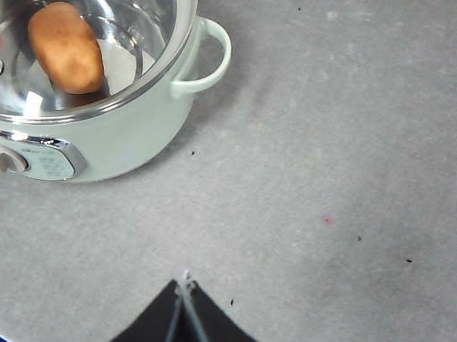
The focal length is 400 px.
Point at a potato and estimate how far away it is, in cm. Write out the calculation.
Location: (64, 42)
Endpoints: (40, 63), (95, 36)
Apparent size = sqrt((95 - 40)**2 + (63 - 36)**2) = 61 px
True size ~ 5.4 cm
Distance from the camera = focal length * true size / apparent size = 400 * 5.4 / 61 = 35.4 cm
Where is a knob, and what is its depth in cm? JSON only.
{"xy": [3, 159], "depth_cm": 33.4}
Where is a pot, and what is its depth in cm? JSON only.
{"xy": [34, 130], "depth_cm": 30.7}
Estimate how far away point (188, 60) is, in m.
0.335
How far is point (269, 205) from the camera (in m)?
0.428
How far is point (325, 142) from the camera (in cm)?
45.1
